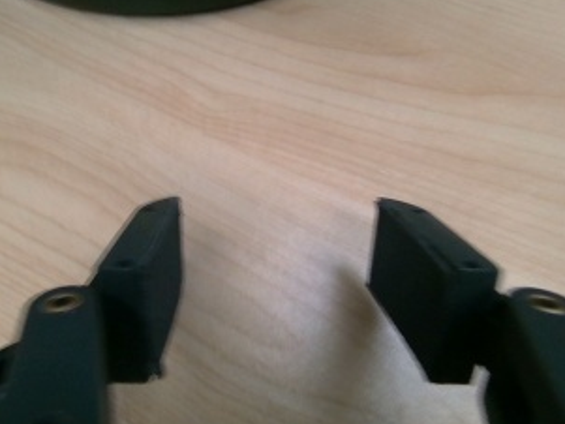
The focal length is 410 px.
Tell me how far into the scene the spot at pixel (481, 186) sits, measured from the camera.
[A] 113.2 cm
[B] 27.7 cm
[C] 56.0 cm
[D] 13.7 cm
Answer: D
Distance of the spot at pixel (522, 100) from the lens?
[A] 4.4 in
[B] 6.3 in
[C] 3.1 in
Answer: B
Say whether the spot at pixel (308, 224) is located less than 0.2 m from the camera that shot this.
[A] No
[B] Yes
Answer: B
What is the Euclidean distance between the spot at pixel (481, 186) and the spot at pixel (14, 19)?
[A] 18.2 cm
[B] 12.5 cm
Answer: A
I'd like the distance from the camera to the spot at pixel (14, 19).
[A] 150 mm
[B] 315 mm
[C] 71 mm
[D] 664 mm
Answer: A
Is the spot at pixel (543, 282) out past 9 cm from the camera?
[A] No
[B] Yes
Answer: B
